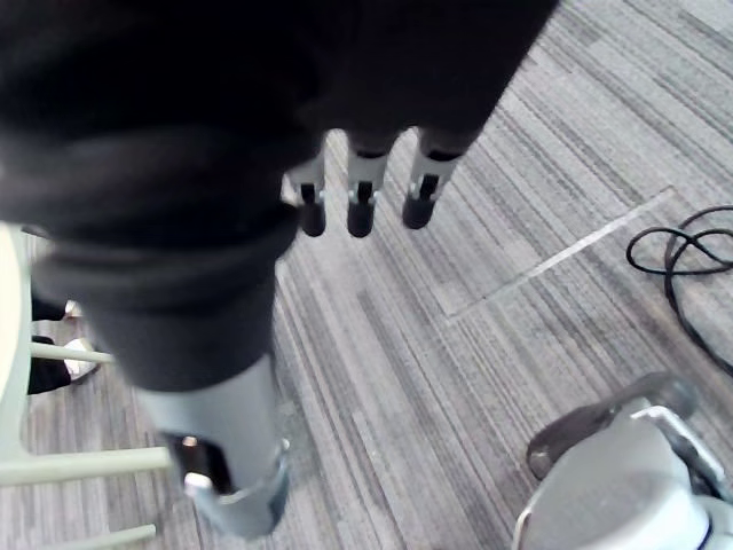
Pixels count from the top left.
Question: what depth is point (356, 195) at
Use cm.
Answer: 16.1 centimeters

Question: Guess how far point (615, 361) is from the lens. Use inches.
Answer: 15.9 inches

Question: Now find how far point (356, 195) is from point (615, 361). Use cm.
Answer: 41.0 centimeters

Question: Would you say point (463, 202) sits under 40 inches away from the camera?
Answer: yes

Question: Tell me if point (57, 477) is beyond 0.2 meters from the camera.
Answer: yes

